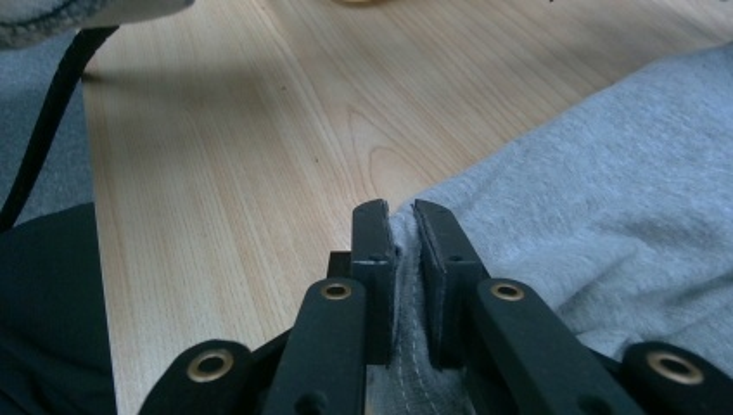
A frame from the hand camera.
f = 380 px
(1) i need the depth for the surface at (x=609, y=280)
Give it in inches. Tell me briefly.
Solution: The surface at (x=609, y=280) sits 4.6 in from the camera.
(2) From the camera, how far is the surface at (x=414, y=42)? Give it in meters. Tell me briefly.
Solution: The distance from the camera to the surface at (x=414, y=42) is 0.224 m.
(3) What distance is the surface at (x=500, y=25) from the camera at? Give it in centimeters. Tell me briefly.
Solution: Measured from the camera, the surface at (x=500, y=25) is 23.0 cm away.
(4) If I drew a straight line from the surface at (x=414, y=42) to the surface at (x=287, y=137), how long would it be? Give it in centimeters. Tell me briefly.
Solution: The estimated distance from the surface at (x=287, y=137) to the surface at (x=414, y=42) is 10.0 cm.
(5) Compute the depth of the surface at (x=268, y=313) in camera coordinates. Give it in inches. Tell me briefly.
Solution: From the lens, the surface at (x=268, y=313) is about 5.5 in away.
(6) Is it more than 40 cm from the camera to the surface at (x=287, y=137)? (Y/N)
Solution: N
